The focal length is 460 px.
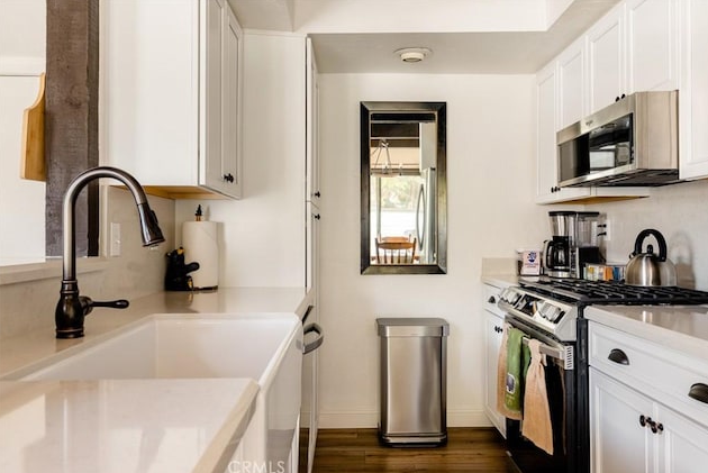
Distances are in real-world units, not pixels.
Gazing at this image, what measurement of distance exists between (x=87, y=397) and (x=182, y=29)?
4.88 ft

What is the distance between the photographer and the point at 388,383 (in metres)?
2.73

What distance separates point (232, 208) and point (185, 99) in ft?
2.34

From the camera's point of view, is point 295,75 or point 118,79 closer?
point 118,79

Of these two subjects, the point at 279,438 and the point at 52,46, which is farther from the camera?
the point at 52,46

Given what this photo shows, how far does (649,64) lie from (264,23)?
1734mm

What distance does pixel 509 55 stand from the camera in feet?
8.86

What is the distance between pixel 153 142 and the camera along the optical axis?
5.72 ft

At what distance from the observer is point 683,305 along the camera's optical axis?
1.67 meters

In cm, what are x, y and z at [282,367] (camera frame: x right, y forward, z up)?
(-16, 103, -30)

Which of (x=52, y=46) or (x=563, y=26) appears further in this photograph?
(x=563, y=26)

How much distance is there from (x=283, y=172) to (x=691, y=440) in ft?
6.30

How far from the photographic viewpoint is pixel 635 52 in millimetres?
1946

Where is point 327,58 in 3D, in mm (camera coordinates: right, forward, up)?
(-158, 2752, 1067)

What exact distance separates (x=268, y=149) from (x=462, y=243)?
1.44 meters

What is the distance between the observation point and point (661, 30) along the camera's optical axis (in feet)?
5.84

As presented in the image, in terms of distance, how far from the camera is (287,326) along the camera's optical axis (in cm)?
147

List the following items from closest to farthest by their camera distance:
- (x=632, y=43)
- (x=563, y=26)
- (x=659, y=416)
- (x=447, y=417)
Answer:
(x=659, y=416), (x=632, y=43), (x=563, y=26), (x=447, y=417)

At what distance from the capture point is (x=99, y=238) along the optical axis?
5.49 ft

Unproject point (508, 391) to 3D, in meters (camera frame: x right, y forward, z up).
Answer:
(0.74, 2.20, -0.75)

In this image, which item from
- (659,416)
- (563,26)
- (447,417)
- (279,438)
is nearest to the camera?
(279,438)

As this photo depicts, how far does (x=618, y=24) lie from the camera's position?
2061mm

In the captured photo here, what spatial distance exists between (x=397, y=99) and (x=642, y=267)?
69.6 inches
